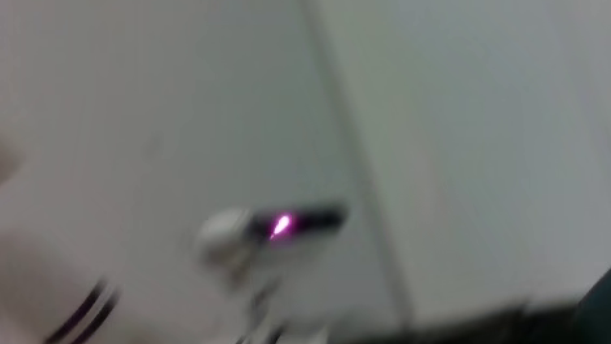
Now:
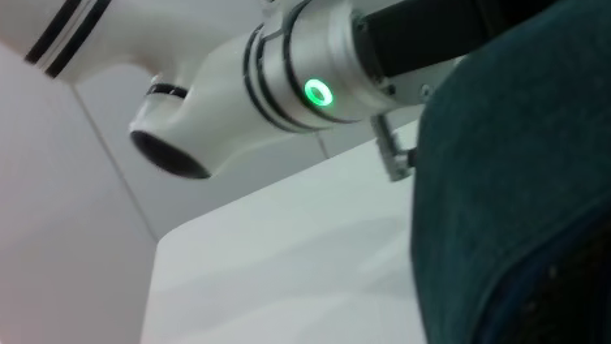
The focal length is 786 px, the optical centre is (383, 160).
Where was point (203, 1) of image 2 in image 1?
[142, 281]
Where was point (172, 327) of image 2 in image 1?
out of view
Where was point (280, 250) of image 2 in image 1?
out of view
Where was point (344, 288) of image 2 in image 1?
out of view
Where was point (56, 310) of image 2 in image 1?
out of view
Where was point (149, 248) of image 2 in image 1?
out of view
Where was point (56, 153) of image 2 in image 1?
out of view
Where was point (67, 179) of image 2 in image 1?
out of view
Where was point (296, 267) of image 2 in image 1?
out of view
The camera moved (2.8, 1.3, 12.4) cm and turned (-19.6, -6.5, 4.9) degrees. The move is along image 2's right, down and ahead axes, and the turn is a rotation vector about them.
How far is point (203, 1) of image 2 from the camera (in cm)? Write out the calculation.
Match in image 1: (142, 281)
Lens distortion: small
Without the rotation = (142, 281) rotated by (19.6, 6.5, -4.9) degrees = (236, 26)
Parallax in x = 236 - 203 = 33 px
Pixels from centre = 236 - 383 = -147 px
Depth = (focal length * move right - pixels from centre * move ahead) / parallax = (786 * 2.8 - (-147) * 12.4) / 33 = (2200.8 - (-1822.8)) / 33 = 4023.6 / 33 = 121.9 cm
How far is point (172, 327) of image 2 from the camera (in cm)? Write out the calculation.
Match in image 1: out of view, so can't triangulate
Depth by eye ~ 53.5 cm
